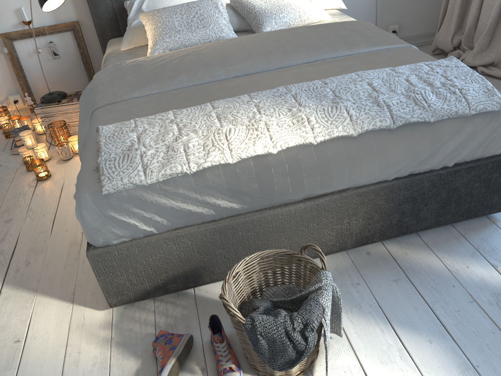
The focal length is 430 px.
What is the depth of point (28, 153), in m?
2.663
